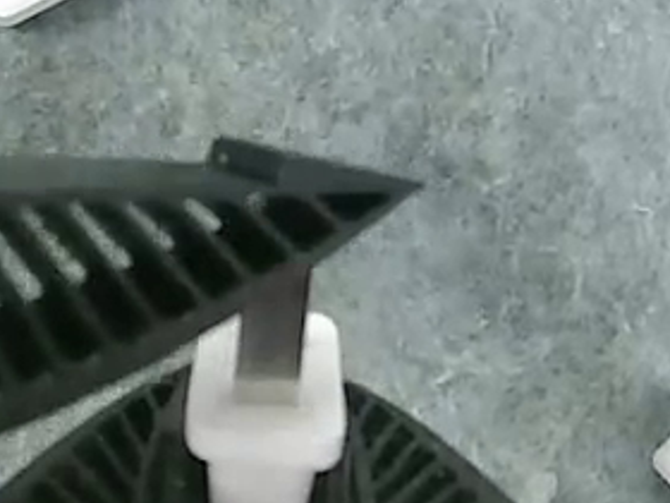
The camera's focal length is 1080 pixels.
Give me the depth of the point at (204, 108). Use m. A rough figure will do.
It's 0.28 metres away.
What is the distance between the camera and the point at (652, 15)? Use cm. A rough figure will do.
29 centimetres, roughly.
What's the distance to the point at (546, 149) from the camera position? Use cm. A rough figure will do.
29 centimetres or so.
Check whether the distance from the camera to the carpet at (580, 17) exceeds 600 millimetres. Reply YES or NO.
NO
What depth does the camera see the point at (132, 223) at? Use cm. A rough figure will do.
It's roughly 8 centimetres from the lens.
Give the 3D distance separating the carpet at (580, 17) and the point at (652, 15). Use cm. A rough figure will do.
I get 2 centimetres.
